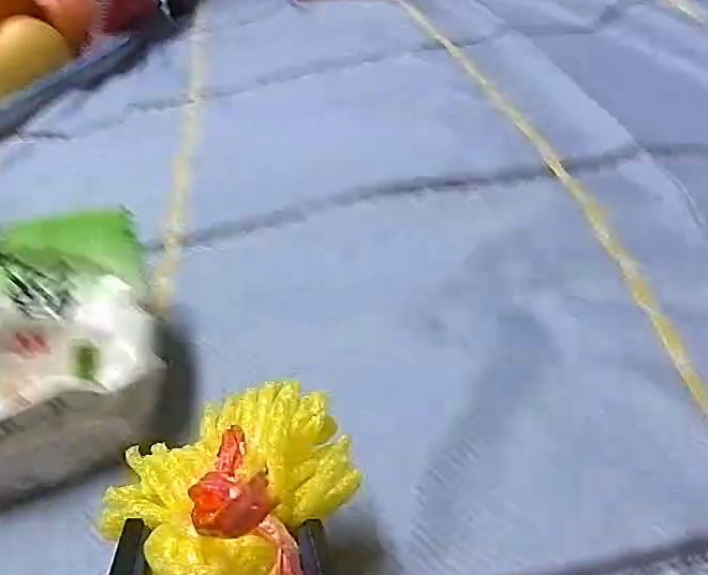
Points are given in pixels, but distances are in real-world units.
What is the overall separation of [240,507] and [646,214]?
18.6 centimetres

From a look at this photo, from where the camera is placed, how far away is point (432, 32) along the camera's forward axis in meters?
0.402

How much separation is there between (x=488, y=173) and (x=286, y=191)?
8.3 centimetres

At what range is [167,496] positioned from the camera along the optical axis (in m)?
0.111

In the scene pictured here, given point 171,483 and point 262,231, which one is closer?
point 171,483

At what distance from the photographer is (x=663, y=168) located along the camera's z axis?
24.4 centimetres

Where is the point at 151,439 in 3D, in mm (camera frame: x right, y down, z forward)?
(-57, 43, 178)

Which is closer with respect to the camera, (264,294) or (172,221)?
(264,294)

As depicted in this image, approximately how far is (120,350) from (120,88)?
0.326m

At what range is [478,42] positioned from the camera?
1.232 feet

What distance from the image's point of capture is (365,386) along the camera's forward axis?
18.3 cm

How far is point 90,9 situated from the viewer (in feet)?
1.567

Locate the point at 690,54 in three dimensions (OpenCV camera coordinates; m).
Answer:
(0.191, -0.132, 0.318)

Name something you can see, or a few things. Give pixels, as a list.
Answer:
- yellow foam net (297, 453)

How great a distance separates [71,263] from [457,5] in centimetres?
36.1

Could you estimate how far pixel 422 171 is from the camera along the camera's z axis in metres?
0.267

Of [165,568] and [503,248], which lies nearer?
[165,568]

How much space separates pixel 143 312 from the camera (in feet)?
0.567
